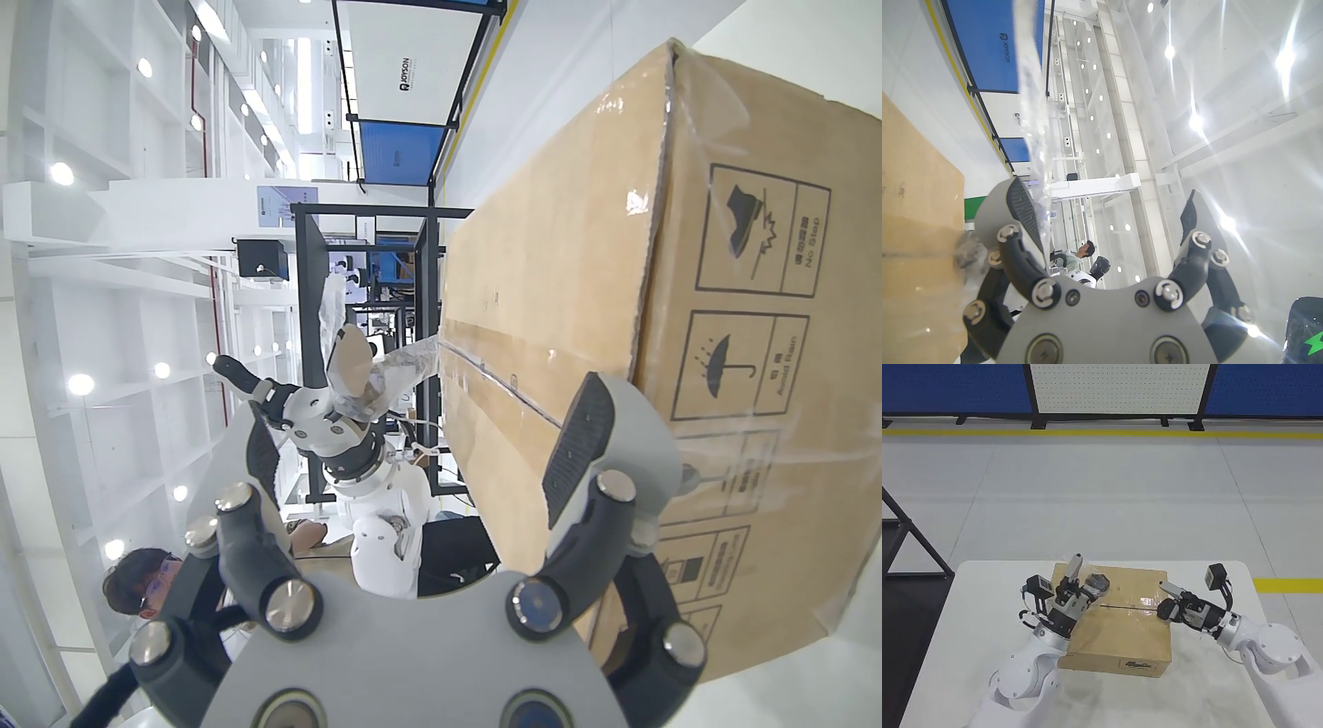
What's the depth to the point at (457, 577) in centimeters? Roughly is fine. 105 cm
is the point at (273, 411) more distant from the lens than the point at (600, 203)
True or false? True
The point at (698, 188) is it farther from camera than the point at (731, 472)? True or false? False
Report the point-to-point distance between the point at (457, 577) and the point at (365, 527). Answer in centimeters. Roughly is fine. 85 cm
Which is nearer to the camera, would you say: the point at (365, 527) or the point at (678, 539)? The point at (678, 539)
